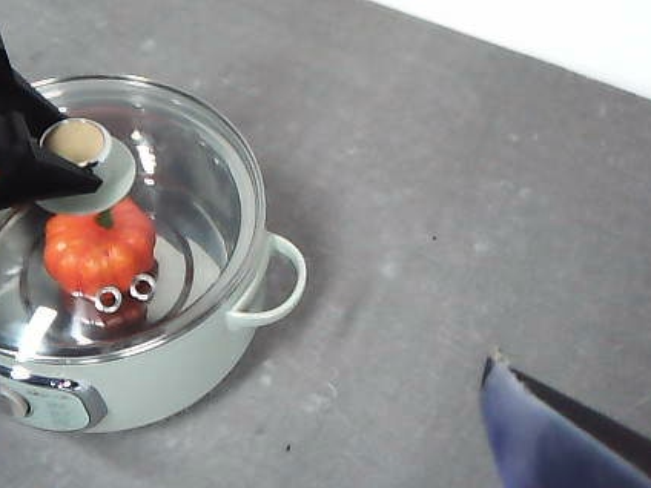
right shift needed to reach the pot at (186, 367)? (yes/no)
No.
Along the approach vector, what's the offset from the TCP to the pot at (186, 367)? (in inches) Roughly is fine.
~11in.
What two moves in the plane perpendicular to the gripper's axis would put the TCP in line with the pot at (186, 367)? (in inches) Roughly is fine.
1in left, 7in down.
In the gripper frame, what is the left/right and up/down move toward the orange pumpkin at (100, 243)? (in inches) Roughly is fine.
4in left, 4in down.
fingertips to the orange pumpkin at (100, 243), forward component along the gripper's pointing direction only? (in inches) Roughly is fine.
~13in.
